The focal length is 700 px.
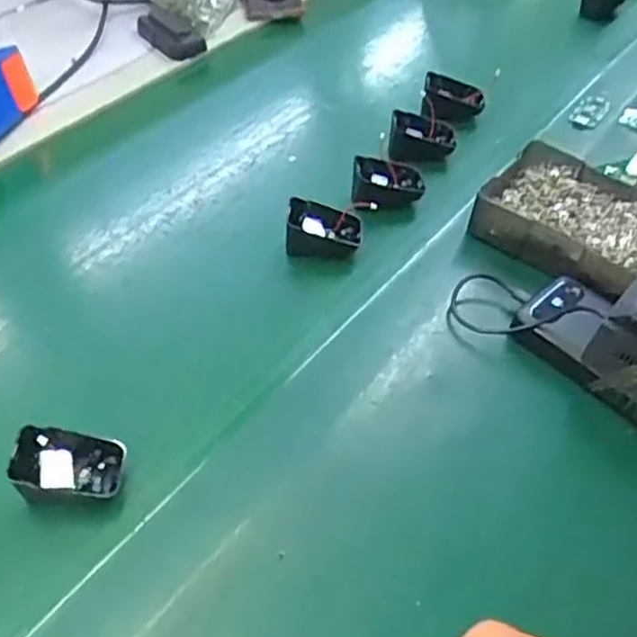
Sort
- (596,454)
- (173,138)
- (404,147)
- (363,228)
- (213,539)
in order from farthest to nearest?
1. (173,138)
2. (404,147)
3. (363,228)
4. (596,454)
5. (213,539)

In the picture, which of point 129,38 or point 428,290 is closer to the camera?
point 428,290

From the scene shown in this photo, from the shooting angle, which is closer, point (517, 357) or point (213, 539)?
point (213, 539)

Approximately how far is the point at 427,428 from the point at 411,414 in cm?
1.7

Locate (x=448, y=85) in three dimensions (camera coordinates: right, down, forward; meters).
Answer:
(0.143, -0.257, 0.790)

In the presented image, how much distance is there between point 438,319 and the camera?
57.2 centimetres

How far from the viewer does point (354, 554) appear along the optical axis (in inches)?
17.29

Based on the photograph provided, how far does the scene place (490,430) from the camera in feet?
1.635

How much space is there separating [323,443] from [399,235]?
10.31 inches

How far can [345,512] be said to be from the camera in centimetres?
45.2

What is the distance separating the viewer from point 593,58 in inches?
41.89

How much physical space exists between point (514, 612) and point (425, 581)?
0.056m

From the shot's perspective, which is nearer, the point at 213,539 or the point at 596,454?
the point at 213,539

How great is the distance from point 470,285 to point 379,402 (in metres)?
0.153

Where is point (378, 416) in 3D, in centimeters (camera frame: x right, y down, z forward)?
(4.2, 6.9, 50.0)

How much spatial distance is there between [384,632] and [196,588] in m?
0.115

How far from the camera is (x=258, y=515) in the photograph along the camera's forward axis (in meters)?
0.450

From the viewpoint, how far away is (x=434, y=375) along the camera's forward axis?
53.1 centimetres

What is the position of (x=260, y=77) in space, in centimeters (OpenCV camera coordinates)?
(-7.9, -32.6, 96.1)

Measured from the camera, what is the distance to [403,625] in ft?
1.373

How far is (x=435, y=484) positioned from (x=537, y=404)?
11.1 cm

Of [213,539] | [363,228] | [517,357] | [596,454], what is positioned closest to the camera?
[213,539]

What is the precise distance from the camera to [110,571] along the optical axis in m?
0.421
